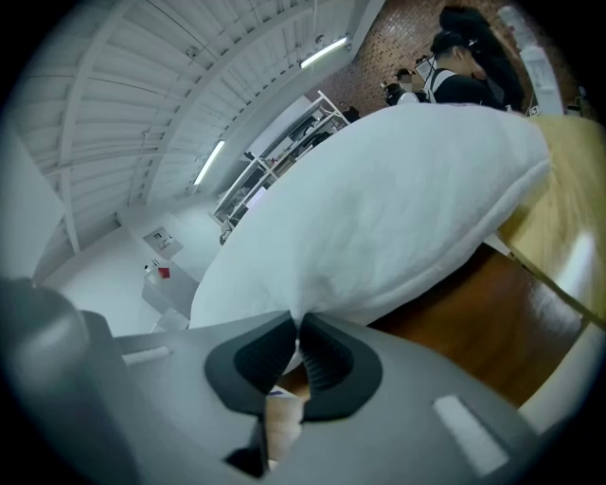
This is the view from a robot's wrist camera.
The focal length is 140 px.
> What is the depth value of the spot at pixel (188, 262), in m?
2.193 meters.
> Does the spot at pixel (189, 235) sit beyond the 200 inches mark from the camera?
No.
